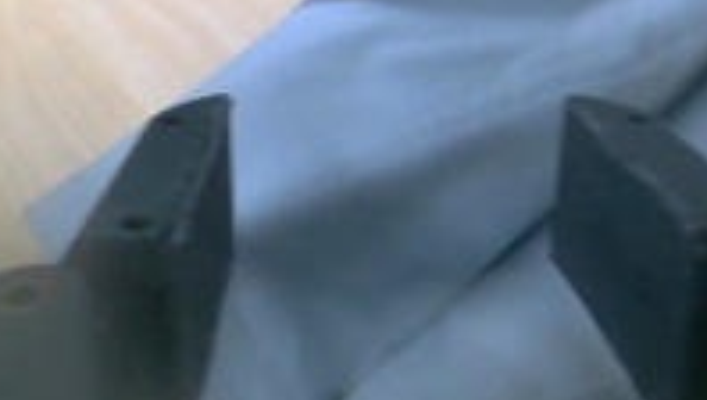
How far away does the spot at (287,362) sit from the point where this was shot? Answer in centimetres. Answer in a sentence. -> It's roughly 19 cm from the lens.
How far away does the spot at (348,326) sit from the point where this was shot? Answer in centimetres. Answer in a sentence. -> It's roughly 19 cm from the lens.
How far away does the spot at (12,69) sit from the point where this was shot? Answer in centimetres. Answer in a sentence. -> It's roughly 32 cm from the lens.
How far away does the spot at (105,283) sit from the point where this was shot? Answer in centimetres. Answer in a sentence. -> It's roughly 7 cm from the lens.
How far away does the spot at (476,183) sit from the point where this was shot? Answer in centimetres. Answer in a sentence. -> It's roughly 20 cm from the lens.
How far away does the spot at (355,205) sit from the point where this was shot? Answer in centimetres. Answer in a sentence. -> It's roughly 20 cm from the lens.
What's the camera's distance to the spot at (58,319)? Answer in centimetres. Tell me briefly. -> Roughly 6 cm.
